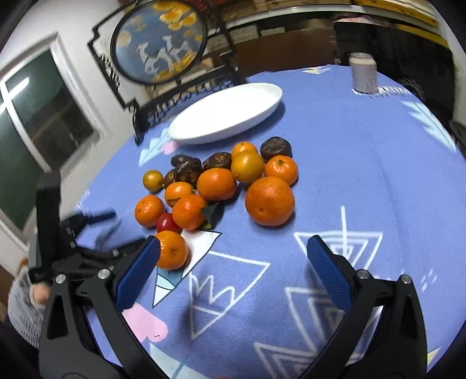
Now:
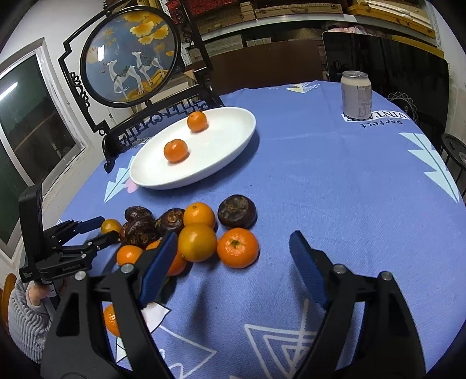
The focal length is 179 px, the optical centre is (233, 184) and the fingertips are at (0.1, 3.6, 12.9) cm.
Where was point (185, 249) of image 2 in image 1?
[239, 168]
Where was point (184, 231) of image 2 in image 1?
[235, 158]
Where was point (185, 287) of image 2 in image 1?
[234, 211]
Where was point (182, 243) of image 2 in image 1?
[236, 164]
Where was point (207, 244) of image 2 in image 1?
[258, 164]
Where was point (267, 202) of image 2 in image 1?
[298, 145]
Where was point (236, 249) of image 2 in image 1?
[282, 166]
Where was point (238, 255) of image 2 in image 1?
[284, 171]
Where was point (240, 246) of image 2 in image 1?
[285, 164]
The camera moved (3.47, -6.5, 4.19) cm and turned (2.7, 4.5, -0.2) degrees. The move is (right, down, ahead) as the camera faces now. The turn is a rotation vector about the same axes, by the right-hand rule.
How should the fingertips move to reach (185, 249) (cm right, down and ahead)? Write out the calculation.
Same point in image 1: (239, 168)
Lens distortion: small
With the camera's turn undone = (239, 168) rotated by (-2.7, -4.5, 0.2) degrees = (225, 176)
Disparity in y = 176 - 249 = -73 px
Pixels from centre = 176 - 184 = -8 px
Depth = (focal length × move down - pixels from centre × move ahead) / disparity = (179 × (-6.5) - (-8) × 4.19) / (-73) = (-1163.5 - (-33.52)) / (-73) = -1129.98 / (-73) = 15.5 cm
Right of the camera ≈ -4.5 cm
Down from the camera ≈ 6.1 cm
Offset = (right, down, depth) - fingertips = (-4.5, 6.1, 15.5) - (0.1, 3.6, 12.9) = (-4.6, 2.5, 2.6) cm
Between the fingers? no
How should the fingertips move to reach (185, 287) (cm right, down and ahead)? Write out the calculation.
Same point in image 1: (234, 211)
Lens distortion: too large to triangulate
Depth ≈ 15.5 cm
Right of the camera ≈ -4.8 cm
Down from the camera ≈ 10.3 cm
Offset = (right, down, depth) - fingertips = (-4.8, 10.3, 15.5) - (0.1, 3.6, 12.9) = (-4.9, 6.7, 2.6) cm
Between the fingers? no
